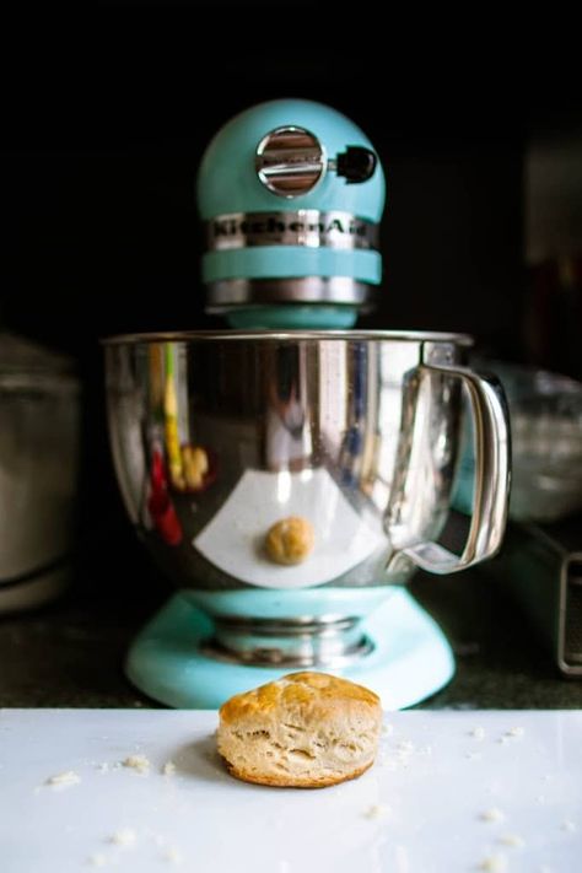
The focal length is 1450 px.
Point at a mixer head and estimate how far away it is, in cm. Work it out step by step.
Position in the image: (291, 217)
Opposite edges: (289, 100), (291, 325)
Size in the image = √((291 − 289)² + (325 − 100)²) = 225 px
Actual size ≈ 13.6 cm
Distance = focal length × actual size ÷ size in the image = 1450 × 13.6 ÷ 225 = 87.6 cm
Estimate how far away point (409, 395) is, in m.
0.84
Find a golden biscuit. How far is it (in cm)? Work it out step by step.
Position in the image: (301, 731)
Opposite edges: (217, 741), (381, 722)
Size in the image = √((381 − 217)² + (741 − 722)²) = 165 px
Actual size ≈ 8.2 cm
Distance = focal length × actual size ÷ size in the image = 1450 × 8.2 ÷ 165 = 72.1 cm
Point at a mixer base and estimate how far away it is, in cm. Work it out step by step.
Position in the image: (214, 682)
Opposite edges: (125, 664), (452, 655)
Size in the image = √((452 − 125)² + (664 − 655)²) = 327 px
Actual size ≈ 20.0 cm
Distance = focal length × actual size ÷ size in the image = 1450 × 20.0 ÷ 327 = 88.7 cm
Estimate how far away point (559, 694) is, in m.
0.88
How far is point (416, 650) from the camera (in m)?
0.90
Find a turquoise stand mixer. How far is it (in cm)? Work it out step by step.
Position in the image: (297, 434)
Opposite edges: (292, 100), (302, 664)
Size in the image = √((302 − 292)² + (664 − 100)²) = 564 px
Actual size ≈ 33.4 cm
Distance = focal length × actual size ÷ size in the image = 1450 × 33.4 ÷ 564 = 85.9 cm
